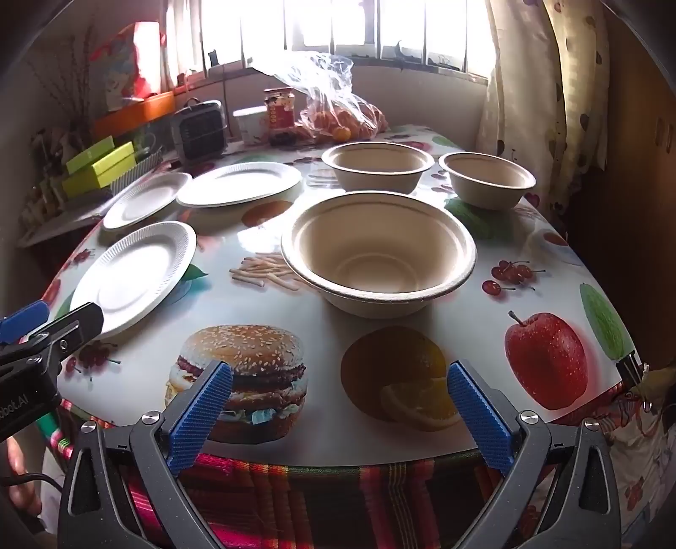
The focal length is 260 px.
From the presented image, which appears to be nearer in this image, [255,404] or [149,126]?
[255,404]

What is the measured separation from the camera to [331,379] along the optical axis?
0.146 metres

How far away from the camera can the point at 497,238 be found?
0.790 ft

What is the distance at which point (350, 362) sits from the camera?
153 millimetres

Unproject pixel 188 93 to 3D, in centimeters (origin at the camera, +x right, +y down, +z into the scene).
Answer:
(-49.8, -65.2, 58.2)

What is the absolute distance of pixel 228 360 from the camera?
0.154 meters

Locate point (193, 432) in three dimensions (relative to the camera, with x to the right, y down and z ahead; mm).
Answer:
(-49, 50, 70)

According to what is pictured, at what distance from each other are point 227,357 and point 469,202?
0.301m

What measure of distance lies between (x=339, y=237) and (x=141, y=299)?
19.0cm

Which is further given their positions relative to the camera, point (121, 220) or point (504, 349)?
point (121, 220)

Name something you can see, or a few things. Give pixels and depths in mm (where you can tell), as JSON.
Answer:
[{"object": "patterned curtain", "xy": [545, 84]}, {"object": "plaid cloth", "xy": [330, 497], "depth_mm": 102}, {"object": "table", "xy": [339, 320], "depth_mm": 177}]

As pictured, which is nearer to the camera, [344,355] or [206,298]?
[344,355]

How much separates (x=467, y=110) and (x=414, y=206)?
29.03 inches

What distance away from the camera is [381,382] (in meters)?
0.143

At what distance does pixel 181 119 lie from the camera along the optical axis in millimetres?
375

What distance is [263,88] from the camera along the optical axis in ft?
2.012

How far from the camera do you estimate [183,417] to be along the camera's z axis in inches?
2.62

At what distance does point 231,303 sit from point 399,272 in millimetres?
135
